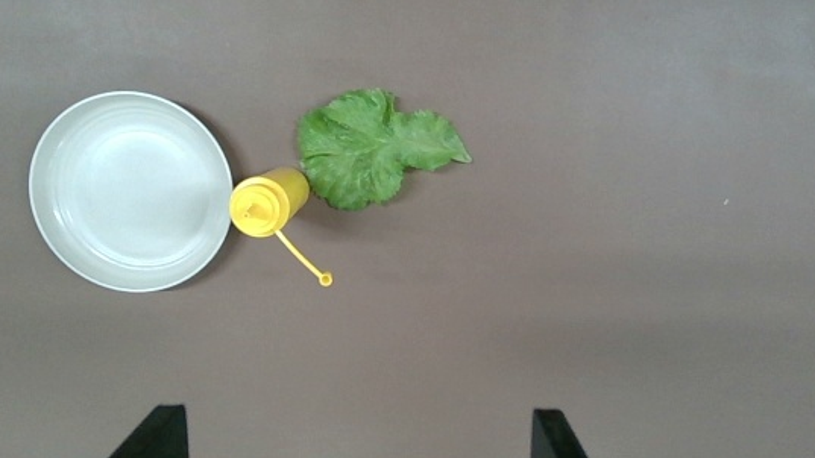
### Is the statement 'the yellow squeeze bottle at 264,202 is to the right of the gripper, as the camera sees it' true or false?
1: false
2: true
1

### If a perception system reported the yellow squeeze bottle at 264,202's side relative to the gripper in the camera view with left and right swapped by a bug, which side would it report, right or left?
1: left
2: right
2

